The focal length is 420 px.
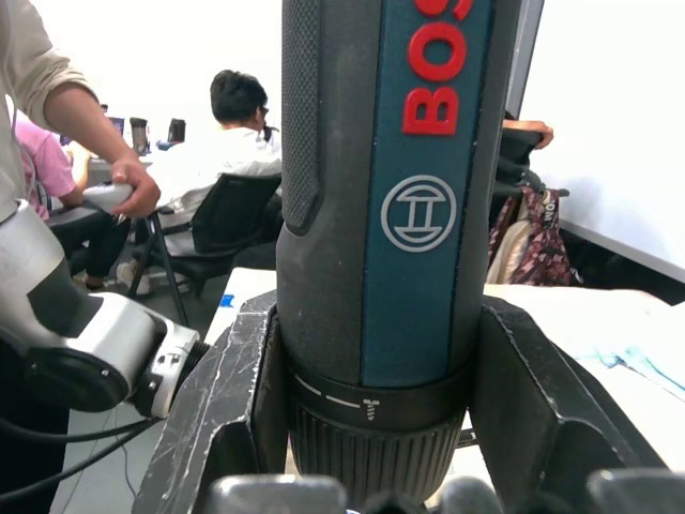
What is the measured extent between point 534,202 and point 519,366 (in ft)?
3.67

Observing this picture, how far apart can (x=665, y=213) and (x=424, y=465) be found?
106.2cm

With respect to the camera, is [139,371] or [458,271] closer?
[458,271]

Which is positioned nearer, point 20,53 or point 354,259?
point 354,259

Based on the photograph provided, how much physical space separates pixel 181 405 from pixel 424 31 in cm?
6.2

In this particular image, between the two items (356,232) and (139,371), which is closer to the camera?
(356,232)

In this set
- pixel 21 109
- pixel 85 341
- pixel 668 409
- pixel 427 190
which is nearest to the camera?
pixel 427 190

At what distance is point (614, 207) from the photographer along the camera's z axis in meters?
1.01

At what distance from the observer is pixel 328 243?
0.214ft

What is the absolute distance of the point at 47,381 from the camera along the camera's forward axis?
0.27 m

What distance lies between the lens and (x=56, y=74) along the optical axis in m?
0.63

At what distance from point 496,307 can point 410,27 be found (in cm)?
5.0

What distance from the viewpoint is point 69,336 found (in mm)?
272

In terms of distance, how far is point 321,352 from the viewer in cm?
7.2

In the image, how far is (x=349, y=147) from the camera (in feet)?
0.20

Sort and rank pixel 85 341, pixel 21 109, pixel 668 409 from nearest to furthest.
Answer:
pixel 85 341 → pixel 668 409 → pixel 21 109

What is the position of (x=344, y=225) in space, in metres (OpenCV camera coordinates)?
(0.000, -0.004, 0.063)

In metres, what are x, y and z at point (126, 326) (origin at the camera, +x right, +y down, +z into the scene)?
(-0.149, 0.051, 0.289)

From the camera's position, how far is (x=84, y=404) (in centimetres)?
28.0

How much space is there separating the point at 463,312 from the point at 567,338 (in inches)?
24.31

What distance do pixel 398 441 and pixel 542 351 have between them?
1.18 inches

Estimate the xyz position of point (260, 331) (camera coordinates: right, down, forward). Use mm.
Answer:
(-15, 14, 74)

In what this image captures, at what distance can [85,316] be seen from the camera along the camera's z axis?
0.28 meters
